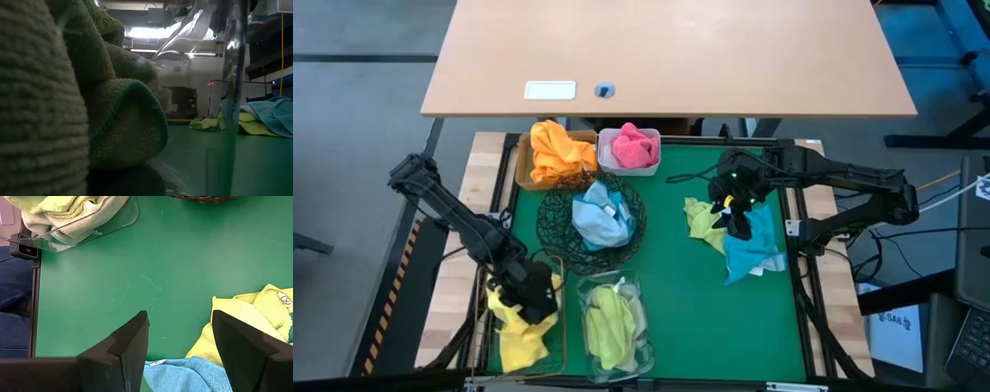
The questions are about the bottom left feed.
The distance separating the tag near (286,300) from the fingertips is 10.0 inches.
